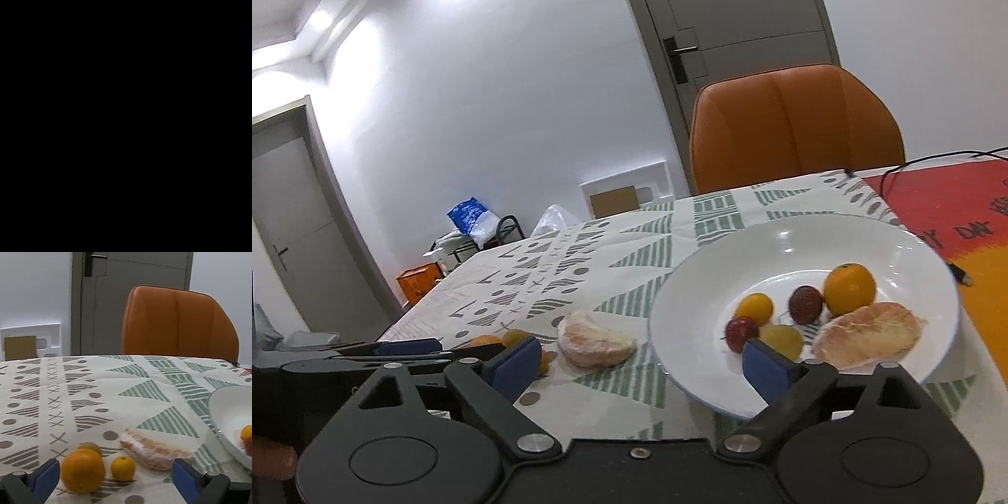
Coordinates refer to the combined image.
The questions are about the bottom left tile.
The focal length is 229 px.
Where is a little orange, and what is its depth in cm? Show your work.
Pixel: (122, 468)
Opposite edges: (122, 456), (122, 482)
Size in pixels = 482 - 456 = 26 px
True size: about 2.6 cm
Depth = focal length * true size / size in pixels = 229 * 2.6 / 26 = 22.9 cm
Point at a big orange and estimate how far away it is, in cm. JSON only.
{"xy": [82, 470], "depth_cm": 18.3}
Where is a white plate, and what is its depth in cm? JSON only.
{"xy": [241, 402], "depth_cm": 32.1}
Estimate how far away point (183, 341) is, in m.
0.78
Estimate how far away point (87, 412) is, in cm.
30.1
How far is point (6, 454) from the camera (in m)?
0.23
